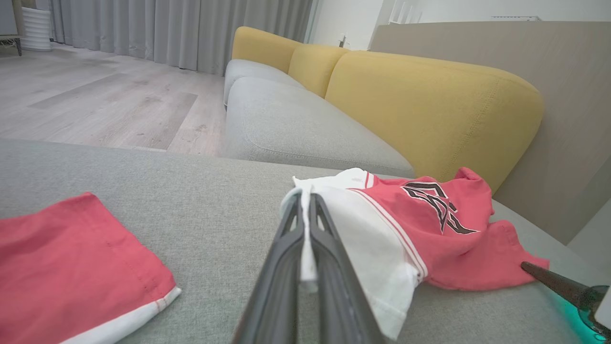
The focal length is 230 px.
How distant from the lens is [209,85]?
97.55 inches

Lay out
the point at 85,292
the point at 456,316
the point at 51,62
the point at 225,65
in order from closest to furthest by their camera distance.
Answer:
1. the point at 85,292
2. the point at 456,316
3. the point at 51,62
4. the point at 225,65

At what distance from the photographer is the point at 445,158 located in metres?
0.706

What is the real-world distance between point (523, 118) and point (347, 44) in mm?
1734

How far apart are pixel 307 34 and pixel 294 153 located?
3159mm

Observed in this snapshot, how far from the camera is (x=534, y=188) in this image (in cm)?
72.4

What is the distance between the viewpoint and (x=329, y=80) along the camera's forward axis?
160.0cm

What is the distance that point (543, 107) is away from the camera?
0.674m

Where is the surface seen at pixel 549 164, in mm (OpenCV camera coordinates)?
(760, -56, 691)

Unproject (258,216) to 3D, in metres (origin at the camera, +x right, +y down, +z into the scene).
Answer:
(-0.049, 0.036, 0.246)

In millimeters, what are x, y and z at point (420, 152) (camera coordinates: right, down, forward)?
(385, -100, 775)

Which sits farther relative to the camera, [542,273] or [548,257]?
[548,257]

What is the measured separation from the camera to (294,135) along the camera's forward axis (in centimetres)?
61.0

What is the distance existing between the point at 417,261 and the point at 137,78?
2.653 metres

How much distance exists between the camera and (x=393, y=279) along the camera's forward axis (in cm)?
14.0

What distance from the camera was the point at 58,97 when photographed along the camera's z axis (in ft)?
4.145

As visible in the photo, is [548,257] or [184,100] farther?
[184,100]

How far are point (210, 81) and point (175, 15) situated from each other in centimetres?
97.1

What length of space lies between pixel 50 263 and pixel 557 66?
1.187m

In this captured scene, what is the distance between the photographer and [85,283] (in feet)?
0.431

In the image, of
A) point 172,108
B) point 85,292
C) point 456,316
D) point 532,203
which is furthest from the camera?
point 172,108

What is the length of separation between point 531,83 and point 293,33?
3.123 m

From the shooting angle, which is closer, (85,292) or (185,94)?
(85,292)
